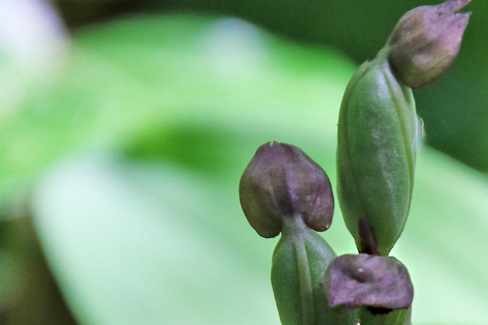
> In the real world, how long is the green ribbed capsule at 377,155? Report lengths in cm. Round it. Return JSON.
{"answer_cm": 2}
> How far into the scene is the maroon tinted bud at 285,190, counting from the camera? Report lengths in cm. Round it. Return JSON.
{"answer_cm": 12}
> Can the hand, opened 2 centimeters, get around the green ribbed capsule at 377,155? Return JSON.
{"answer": true}
